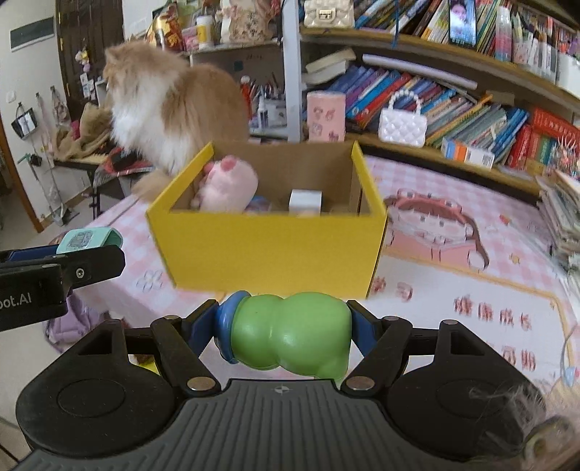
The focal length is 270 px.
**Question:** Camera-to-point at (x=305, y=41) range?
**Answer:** 59.5 cm from the camera.

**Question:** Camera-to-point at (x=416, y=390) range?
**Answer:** 5.0 cm from the camera.

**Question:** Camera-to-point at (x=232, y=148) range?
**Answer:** 42.6 cm from the camera.

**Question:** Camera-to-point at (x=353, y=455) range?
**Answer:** 3.5 cm from the camera.

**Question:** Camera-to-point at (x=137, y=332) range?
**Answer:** 8.2 cm from the camera.

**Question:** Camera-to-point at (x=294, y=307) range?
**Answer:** 11.5 cm from the camera.

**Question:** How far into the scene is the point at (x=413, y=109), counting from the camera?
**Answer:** 59.1 cm.

